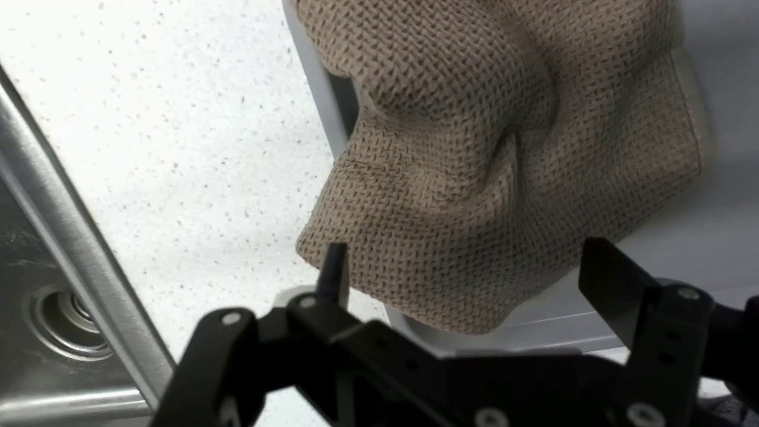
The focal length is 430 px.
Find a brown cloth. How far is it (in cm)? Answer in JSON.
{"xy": [474, 178], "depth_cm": 20.1}
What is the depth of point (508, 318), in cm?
30.6
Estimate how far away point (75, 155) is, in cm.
27.4
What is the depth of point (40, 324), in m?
0.53
